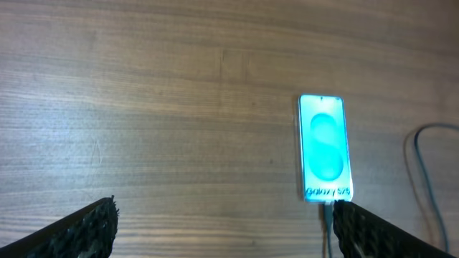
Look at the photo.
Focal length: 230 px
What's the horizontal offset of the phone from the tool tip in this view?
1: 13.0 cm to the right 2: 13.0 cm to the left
1: 13.0 cm to the right
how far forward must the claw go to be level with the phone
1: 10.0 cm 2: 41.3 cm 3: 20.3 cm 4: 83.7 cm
3: 20.3 cm
